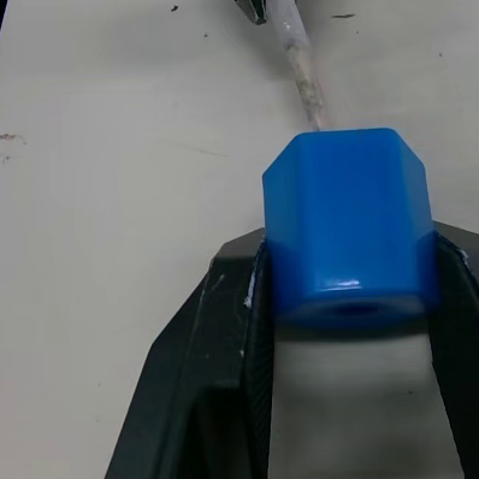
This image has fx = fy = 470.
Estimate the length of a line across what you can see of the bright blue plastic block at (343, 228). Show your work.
Real span ≈ 3.0 cm
Edges: (266, 234), (433, 223)
Apparent span = √((433 - 266)² + (234 - 223)²) = 167 px
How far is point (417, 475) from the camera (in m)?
0.080
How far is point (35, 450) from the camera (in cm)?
8.8
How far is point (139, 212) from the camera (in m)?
0.110
